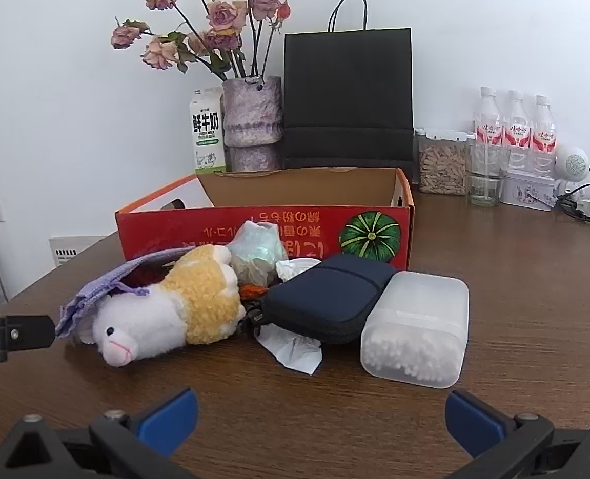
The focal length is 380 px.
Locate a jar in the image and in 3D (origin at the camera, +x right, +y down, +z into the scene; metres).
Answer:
[442, 165], at (0.275, -0.149, 0.680)

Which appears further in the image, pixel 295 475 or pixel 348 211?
pixel 348 211

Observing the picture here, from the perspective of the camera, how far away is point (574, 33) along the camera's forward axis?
57.6 cm

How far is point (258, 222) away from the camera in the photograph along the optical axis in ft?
1.245

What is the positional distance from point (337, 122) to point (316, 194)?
0.205 meters

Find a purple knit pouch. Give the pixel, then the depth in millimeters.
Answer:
[101,290], 255 millimeters

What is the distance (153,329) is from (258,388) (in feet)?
0.274

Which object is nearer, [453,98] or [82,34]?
[453,98]

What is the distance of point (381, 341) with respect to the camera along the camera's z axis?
22.4cm

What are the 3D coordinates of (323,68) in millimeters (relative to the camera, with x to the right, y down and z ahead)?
(49, -336, 693)

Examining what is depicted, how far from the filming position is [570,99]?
63.2 centimetres

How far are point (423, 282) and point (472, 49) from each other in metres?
0.663

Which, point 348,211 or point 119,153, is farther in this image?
point 119,153

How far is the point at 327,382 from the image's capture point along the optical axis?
23.0 centimetres

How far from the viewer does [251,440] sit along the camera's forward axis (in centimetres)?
18.8

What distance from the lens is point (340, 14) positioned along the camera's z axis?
2.363 feet

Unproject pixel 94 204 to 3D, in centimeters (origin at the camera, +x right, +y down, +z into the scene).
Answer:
(-64.3, -13.5, 110.8)

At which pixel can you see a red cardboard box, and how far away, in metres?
(305, 232), 0.375 metres

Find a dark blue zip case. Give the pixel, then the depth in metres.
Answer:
(327,302), 0.250 metres

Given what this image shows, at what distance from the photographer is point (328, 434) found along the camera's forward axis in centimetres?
18.9

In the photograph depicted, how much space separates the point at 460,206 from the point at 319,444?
0.543 meters
